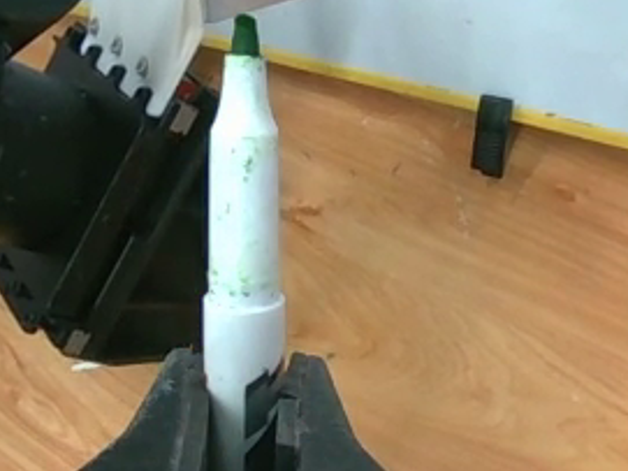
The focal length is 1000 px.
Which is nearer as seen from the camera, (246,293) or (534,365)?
(246,293)

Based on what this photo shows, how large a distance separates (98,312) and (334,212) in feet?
0.440

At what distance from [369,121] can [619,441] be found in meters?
0.169

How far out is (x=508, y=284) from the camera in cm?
39.6

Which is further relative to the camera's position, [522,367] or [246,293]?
[522,367]

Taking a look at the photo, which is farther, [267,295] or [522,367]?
[522,367]

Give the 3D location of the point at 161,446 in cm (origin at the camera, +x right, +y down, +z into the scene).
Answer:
(-1.6, 2.2, 10.3)

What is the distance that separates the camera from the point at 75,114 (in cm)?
29.9

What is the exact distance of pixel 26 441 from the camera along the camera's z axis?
16.22 inches

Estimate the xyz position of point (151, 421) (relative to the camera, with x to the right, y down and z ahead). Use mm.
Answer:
(-18, 21, 111)

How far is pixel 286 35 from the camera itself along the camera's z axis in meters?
0.421

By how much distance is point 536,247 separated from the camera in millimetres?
399

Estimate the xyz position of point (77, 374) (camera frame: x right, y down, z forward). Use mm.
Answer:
(-100, 59, 419)

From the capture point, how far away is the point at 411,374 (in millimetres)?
390

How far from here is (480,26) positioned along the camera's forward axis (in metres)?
0.382

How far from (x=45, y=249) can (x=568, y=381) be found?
198mm

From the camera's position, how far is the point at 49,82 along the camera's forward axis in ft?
0.976

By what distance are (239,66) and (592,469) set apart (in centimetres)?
28.8

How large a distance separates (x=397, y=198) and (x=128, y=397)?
139mm

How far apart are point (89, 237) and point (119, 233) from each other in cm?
1.2

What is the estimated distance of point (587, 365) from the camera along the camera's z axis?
0.377 m
